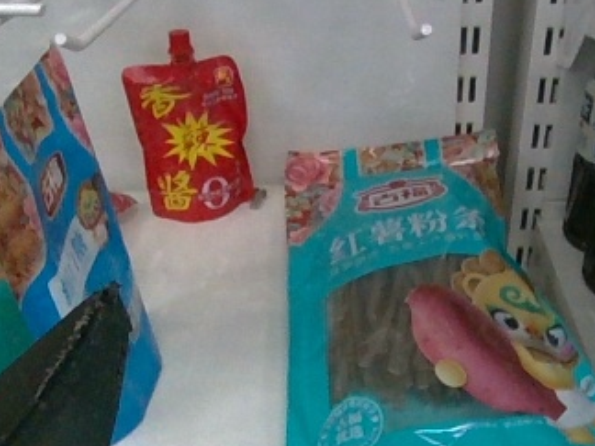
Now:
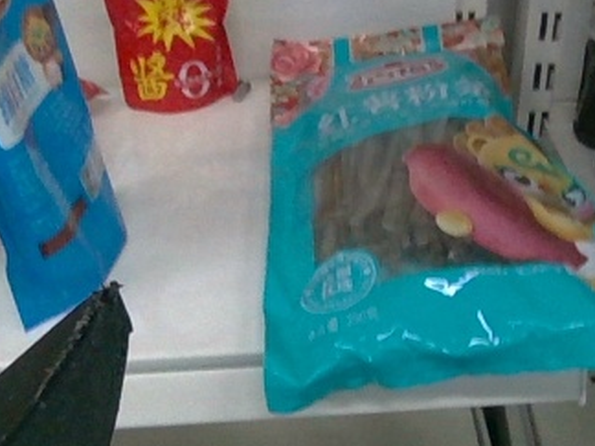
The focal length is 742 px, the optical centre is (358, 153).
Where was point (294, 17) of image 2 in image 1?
[306, 129]
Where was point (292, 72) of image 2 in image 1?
[305, 182]
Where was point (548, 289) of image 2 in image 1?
[530, 441]
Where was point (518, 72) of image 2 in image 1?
[512, 176]
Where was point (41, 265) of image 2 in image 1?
hidden
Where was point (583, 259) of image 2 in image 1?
[561, 408]
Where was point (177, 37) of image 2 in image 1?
[200, 157]
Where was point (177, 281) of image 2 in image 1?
[208, 412]
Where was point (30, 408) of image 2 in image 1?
on the gripper
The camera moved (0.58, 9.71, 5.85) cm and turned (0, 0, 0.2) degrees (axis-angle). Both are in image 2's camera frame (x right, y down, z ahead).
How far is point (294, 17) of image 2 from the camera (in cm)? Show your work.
Match in image 1: (306, 129)
Lens distortion: small
With the camera's turn undone = (306, 129) rotated by (0, 0, -0.2) degrees = (306, 129)
Parallax in y = 129 - 17 = 112 px
Pixels from centre = 129 - 153 = -24 px
Depth = (focal length * move down - pixels from centre * move ahead) / parallax = (742 * 9.71 - (-24) * 5.85) / 112 = (7204.82 - (-140.4)) / 112 = 7345.22 / 112 = 65.6 cm
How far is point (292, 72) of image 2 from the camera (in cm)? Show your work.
Match in image 1: (305, 182)
Lens distortion: small
With the camera's turn undone = (305, 182) rotated by (0, 0, -0.2) degrees = (305, 182)
Parallax in y = 182 - 72 = 110 px
Pixels from centre = 182 - 153 = 29 px
Depth = (focal length * move down - pixels from centre * move ahead) / parallax = (742 * 9.71 - 29 * 5.85) / 110 = (7204.82 - 169.65) / 110 = 7035.17 / 110 = 64.0 cm
